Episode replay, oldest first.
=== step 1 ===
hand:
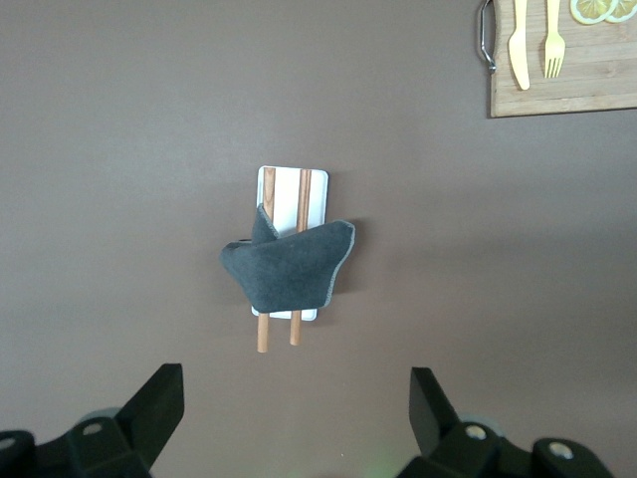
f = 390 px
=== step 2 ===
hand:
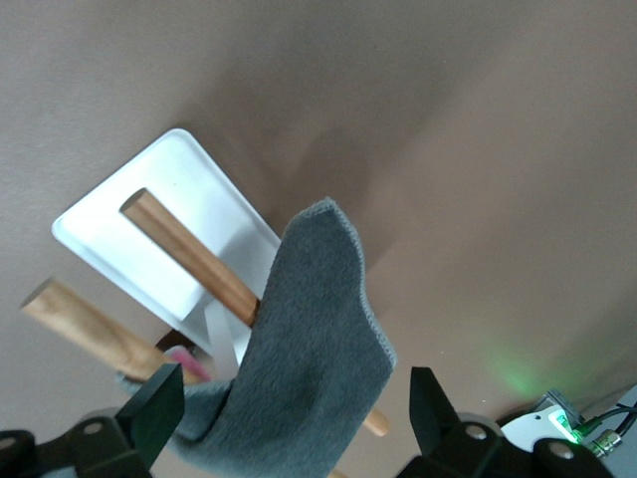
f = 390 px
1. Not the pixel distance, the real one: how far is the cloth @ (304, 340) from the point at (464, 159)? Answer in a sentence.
The distance of the cloth @ (304, 340) from the point at (464, 159) is about 22.2 cm.
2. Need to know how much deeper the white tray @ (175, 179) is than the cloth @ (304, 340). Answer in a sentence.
From the viewpoint, the white tray @ (175, 179) is farther than the cloth @ (304, 340) by approximately 6.4 cm.
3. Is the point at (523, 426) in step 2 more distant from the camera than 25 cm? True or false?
True.
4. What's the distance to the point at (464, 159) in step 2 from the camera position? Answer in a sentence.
The point at (464, 159) in step 2 lies at roughly 32.5 cm from the camera.
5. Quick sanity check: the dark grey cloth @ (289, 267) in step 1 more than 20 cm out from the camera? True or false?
True.
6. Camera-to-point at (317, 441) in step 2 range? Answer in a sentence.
In camera coordinates, the point at (317, 441) in step 2 has a depth of 20.2 cm.
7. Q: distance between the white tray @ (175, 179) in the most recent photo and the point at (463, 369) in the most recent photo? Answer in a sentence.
The real-world distance between the white tray @ (175, 179) in the most recent photo and the point at (463, 369) in the most recent photo is approximately 38.1 cm.
